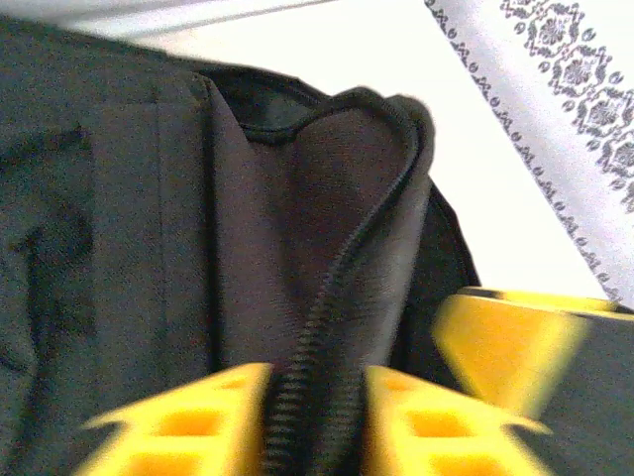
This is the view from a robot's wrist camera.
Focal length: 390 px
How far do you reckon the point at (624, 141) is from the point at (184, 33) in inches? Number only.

20.2

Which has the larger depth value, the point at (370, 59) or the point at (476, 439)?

point at (370, 59)

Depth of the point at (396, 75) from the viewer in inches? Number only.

17.6

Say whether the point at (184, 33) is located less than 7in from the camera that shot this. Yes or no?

No

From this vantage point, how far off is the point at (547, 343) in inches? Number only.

3.7

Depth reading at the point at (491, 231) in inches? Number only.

17.3

